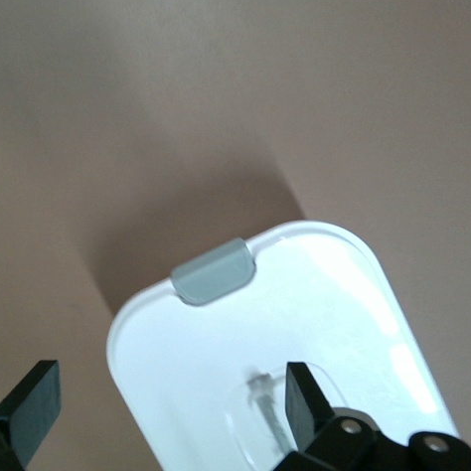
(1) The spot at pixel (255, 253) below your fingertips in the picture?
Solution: no
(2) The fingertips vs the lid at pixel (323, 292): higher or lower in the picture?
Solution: lower
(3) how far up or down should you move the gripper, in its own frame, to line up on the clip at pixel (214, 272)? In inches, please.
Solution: 0.9in up
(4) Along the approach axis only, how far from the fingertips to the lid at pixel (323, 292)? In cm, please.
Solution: ~13.8cm
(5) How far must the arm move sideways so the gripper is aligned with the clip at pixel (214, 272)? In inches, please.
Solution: 0.9in to the right
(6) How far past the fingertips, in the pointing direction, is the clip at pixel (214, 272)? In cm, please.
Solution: ~13.6cm
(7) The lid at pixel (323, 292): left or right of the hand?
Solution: right
